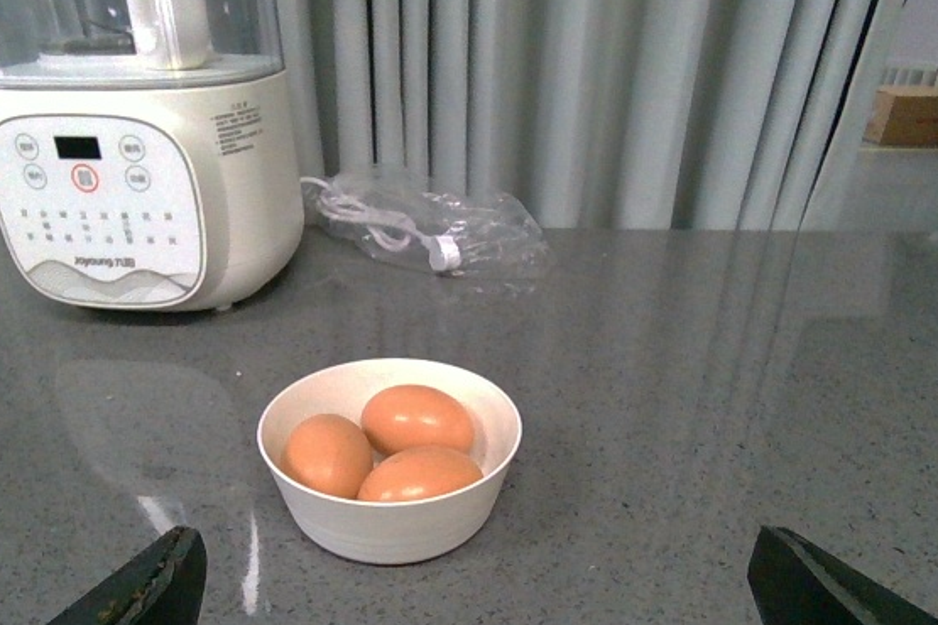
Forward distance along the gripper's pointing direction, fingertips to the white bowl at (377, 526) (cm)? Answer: 13.3 centimeters
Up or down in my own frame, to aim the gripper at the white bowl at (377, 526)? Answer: Down
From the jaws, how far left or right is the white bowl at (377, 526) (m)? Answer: Left 0.022 meters
